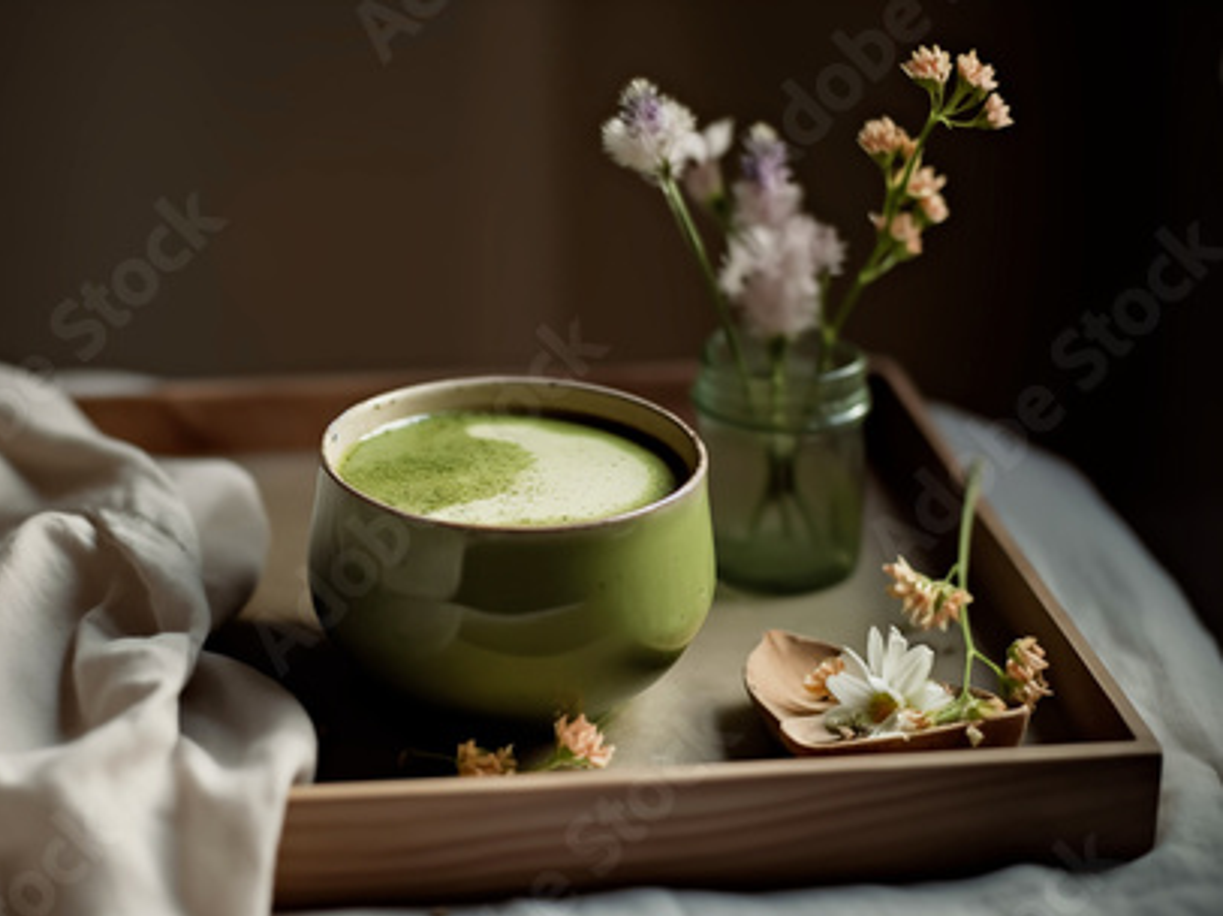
Tell me the distance between the green ceramic mug at <513, 577> and the wooden tray at <688, 721>. Use inches. Just the number.
3.6
What's the extra depth of the glass jar vase at <784, 462> beyond point <323, 854> in inches? Just the number.
5.7
how far is point <947, 769> from the glass jar vase at <784, 462> in real life
Use inches. Just the number.
6.6
Distance of point <775, 269> relative to point <721, 818> in inches? Just the number.
7.9
How far into the scene is the wooden tray, counting from the camera in inches? Just the number.
30.7
Is the distance from the camera to point <775, 269> greater than the distance to point <947, 769>? Yes or no?
Yes.
please estimate depth for the green ceramic mug
Use inches. Just the number.
28.4
